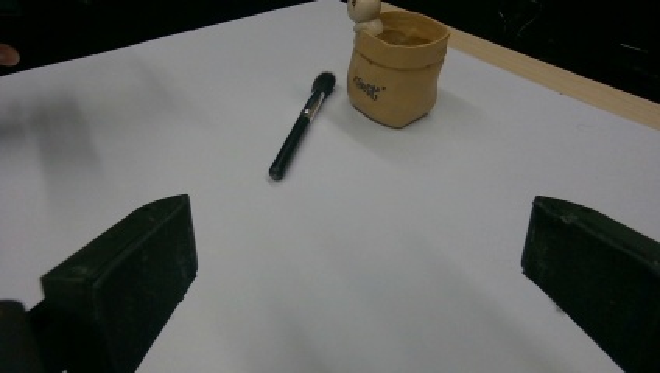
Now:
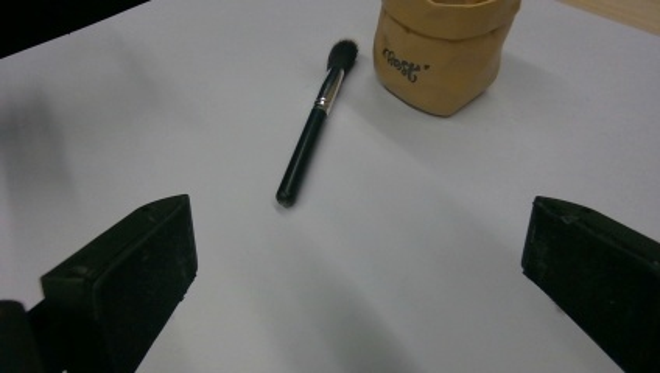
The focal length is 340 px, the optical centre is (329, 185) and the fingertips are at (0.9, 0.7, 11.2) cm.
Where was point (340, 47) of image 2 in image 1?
[322, 76]
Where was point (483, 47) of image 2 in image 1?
[422, 77]
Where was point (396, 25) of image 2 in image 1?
[363, 59]
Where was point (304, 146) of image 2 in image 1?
[292, 140]
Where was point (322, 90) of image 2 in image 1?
[307, 104]
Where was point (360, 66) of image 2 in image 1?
[337, 92]
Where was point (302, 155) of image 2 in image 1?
[289, 145]
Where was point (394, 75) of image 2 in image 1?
[361, 96]
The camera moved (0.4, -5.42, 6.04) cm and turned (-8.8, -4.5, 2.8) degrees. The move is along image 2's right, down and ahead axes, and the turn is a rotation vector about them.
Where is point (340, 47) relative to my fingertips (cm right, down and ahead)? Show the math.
In image 1: (322, 76)
Lens distortion: small
With the camera's turn undone = (322, 76) rotated by (8.8, 4.5, -2.8) degrees = (342, 15)
Parallax in y = 15 - 47 = -32 px
Pixels from centre = 15 - 185 = -170 px
Depth = (focal length * move down - pixels from centre * move ahead) / parallax = (340 * (-5.42) - (-170) * 6.04) / (-32) = (-1842.8 - (-1026.8)) / (-32) = -816 / (-32) = 25.5 cm
Right of the camera = (x - centre x) * depth / focal length = (340 - 329) * 25.5 / 340 = 0.8 cm
Down from the camera = (y - centre y) * depth / focal length = (47 - 185) * 25.5 / 340 = -10.3 cm
Offset = (right, down, depth) - fingertips = (0.8, -10.3, 25.5) - (0.9, 0.7, 11.2) = (-0.1, -11.0, 14.3) cm
Would the fingertips close on that exact spot? no
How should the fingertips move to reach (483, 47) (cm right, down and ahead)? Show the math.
In image 1: (422, 77)
Lens distortion: small
With the camera's turn undone = (422, 77) rotated by (8.8, 4.5, -2.8) degrees = (451, 7)
Parallax in y = 7 - 47 = -40 px
Pixels from centre = 7 - 185 = -178 px
Depth = (focal length * move down - pixels from centre * move ahead) / parallax = (340 * (-5.42) - (-178) * 6.04) / (-40) = (-1842.8 - (-1075.12)) / (-40) = -767.68 / (-40) = 19.2 cm
Right of the camera = (x - centre x) * depth / focal length = (483 - 329) * 19.2 / 340 = 8.7 cm
Down from the camera = (y - centre y) * depth / focal length = (47 - 185) * 19.2 / 340 = -7.8 cm
Offset = (right, down, depth) - fingertips = (8.7, -7.8, 19.2) - (0.9, 0.7, 11.2) = (7.8, -8.5, 8.0) cm
Would the fingertips close on that exact spot? no
